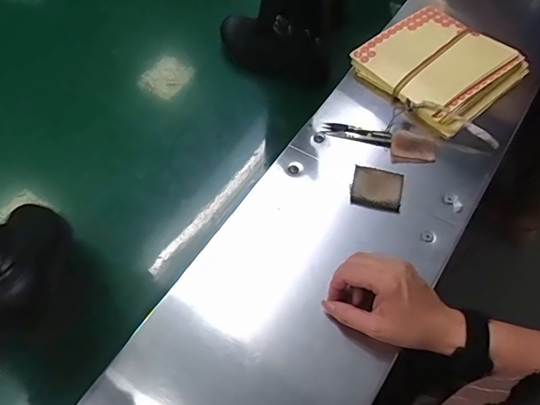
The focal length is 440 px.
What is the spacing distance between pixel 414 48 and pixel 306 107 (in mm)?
181

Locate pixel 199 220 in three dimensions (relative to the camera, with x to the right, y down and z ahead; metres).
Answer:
(-0.092, 0.024, 0.566)

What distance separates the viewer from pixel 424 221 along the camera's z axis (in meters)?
0.523

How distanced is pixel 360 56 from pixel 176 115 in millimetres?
293

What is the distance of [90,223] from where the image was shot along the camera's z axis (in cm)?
59.2

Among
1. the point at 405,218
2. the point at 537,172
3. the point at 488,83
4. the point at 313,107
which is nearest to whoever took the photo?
the point at 405,218

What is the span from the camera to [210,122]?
2.173 ft

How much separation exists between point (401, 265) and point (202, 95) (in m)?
0.420

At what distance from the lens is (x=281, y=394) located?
4.926ft

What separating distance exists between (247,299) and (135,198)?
2.875 feet

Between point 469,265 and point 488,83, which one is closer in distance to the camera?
point 488,83

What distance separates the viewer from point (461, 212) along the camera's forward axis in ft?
1.759

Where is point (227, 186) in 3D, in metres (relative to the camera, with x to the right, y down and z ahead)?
(-0.058, -0.022, 0.591)

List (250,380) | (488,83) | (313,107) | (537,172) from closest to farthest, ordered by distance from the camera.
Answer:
(488,83)
(313,107)
(537,172)
(250,380)

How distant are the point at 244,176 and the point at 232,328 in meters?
0.981

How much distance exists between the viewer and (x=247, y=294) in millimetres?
1395

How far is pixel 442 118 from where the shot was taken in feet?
1.940

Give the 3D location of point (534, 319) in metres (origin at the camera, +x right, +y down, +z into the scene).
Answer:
(0.972, 0.429, 1.637)

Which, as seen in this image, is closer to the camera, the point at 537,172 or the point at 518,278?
the point at 537,172

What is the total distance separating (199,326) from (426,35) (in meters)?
1.165

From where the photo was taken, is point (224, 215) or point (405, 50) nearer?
point (224, 215)

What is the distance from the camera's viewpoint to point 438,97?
0.662 meters

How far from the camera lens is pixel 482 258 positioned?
158.5cm
